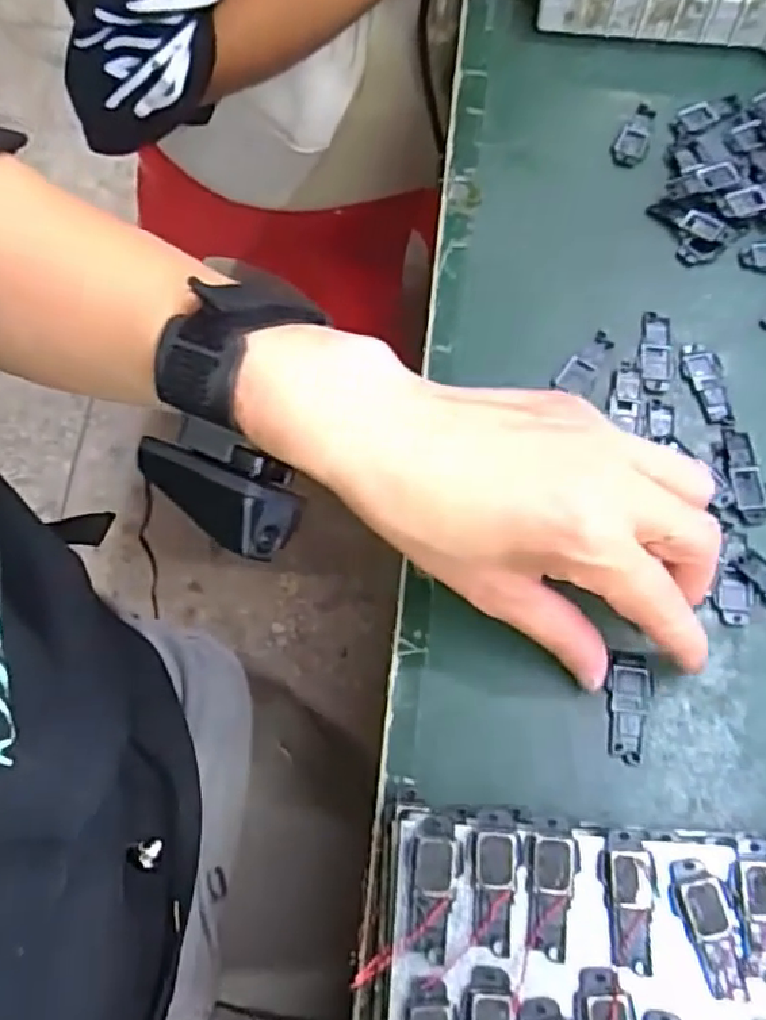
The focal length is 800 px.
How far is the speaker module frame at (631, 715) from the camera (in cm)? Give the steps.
Endpoints: (637, 654), (621, 761)
Actual size ≈ 4.1 cm
Size in pixels = √((637 − 621)² + (761 − 654)²) = 108 px
Distance = focal length × actual size ÷ size in pixels = 800 × 4.1 ÷ 108 = 30.4 cm
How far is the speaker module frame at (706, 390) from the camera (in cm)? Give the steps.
Endpoints: (696, 344), (714, 425)
Actual size ≈ 3.6 cm
Size in pixels = √((714 − 696)² + (425 − 344)²) = 83 px
Distance = focal length × actual size ÷ size in pixels = 800 × 3.6 ÷ 83 = 34.7 cm
